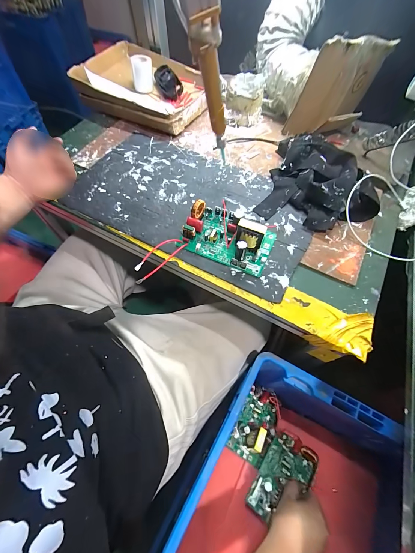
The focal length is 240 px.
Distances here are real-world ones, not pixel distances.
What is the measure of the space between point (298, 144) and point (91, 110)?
53.6cm

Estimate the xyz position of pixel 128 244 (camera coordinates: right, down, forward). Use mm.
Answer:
(-144, -59, 437)

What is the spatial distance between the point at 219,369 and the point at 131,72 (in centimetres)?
75.3

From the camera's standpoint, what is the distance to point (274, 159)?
521 millimetres

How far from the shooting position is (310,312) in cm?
35.9

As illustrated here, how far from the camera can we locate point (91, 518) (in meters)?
0.18

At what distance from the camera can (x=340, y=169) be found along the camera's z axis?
447mm

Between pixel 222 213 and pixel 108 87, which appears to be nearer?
pixel 222 213

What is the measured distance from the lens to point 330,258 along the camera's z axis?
0.40 meters

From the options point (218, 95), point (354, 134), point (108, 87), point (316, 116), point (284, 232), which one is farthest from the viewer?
point (108, 87)

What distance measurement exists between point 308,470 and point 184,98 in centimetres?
87.8

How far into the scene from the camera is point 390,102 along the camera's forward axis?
51.6cm

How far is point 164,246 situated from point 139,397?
0.25 m

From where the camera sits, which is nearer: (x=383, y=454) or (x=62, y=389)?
(x=62, y=389)

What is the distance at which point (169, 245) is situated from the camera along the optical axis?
41.8cm

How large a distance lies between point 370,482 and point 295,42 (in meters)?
0.96

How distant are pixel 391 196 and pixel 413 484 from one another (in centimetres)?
46.4

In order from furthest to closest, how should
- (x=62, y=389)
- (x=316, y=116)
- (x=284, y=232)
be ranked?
(x=316, y=116)
(x=284, y=232)
(x=62, y=389)

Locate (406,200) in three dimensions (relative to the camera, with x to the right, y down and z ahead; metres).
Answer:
(0.388, -0.149, 0.466)

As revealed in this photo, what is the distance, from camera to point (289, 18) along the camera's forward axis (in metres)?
0.47

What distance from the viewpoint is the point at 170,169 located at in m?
0.50

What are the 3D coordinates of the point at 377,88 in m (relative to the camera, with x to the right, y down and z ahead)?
(0.364, -0.404, 0.513)

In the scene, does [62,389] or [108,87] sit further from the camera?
[108,87]
